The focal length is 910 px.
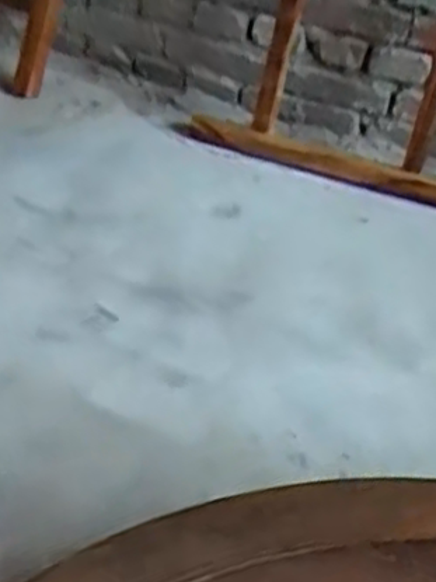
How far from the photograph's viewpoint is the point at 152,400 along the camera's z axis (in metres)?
1.06

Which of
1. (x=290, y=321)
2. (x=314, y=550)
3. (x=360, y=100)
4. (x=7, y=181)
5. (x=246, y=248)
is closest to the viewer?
(x=314, y=550)

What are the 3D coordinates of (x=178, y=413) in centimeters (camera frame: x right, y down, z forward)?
(-4.6, 14.1, 104.4)

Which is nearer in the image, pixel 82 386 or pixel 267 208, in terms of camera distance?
pixel 82 386

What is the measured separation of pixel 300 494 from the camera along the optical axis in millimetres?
615

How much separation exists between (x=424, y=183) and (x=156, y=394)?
656 millimetres

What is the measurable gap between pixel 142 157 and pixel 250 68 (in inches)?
12.45

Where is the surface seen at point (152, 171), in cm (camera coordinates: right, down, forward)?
(-11.0, -19.6, 150.7)

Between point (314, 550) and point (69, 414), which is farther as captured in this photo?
point (69, 414)

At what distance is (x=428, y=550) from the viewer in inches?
22.93

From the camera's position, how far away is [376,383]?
1125mm

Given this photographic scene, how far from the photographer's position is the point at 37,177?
1.51 m

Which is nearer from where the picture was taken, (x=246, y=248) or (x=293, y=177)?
(x=246, y=248)

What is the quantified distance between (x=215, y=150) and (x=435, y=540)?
1.09 meters

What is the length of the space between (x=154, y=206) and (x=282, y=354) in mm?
396

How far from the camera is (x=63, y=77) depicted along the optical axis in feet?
5.98

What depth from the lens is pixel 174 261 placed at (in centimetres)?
128.7

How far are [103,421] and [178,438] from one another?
90 mm

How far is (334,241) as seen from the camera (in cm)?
138.0

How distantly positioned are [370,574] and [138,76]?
1419mm

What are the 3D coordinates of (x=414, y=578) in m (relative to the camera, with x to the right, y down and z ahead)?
(0.121, 0.177, 0.561)

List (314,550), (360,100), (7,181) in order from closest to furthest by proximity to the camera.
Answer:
(314,550), (7,181), (360,100)

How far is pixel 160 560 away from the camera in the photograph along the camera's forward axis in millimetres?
563
